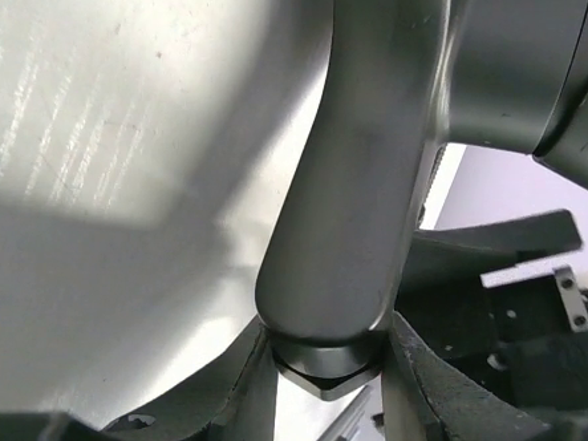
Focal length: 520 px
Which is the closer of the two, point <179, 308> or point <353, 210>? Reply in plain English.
Point <353, 210> is in front.

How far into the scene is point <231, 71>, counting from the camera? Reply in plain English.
Its depth is about 118 millimeters.

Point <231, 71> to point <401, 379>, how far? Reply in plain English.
roughly 75 millimeters

